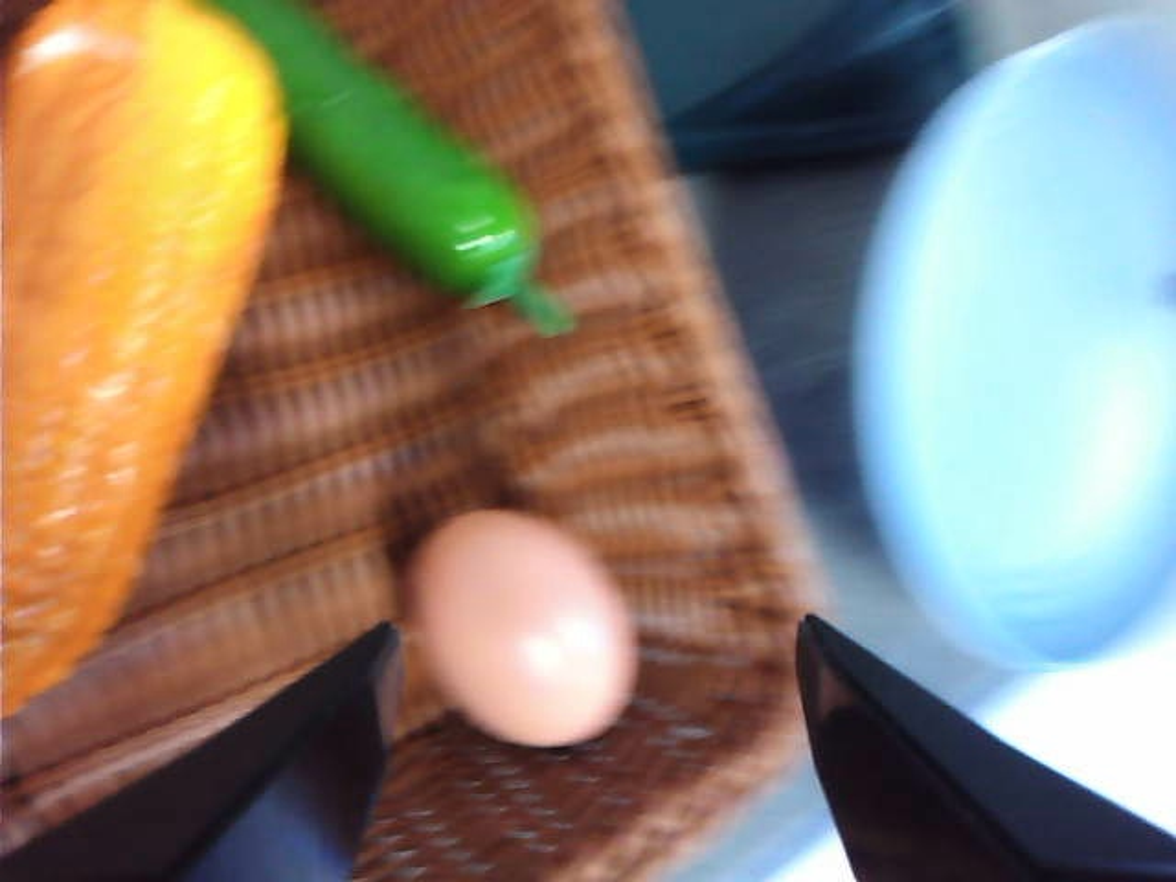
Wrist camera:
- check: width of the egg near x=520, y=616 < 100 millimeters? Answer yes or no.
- Yes.
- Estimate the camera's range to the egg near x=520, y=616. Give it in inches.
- The camera is separated from the egg near x=520, y=616 by 7.3 inches.
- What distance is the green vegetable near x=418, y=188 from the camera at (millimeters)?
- From the viewpoint of this photo, the green vegetable near x=418, y=188 is 185 millimeters away.
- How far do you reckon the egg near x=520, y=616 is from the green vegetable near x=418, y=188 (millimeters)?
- The real-world distance between the egg near x=520, y=616 and the green vegetable near x=418, y=188 is approximately 98 millimeters.
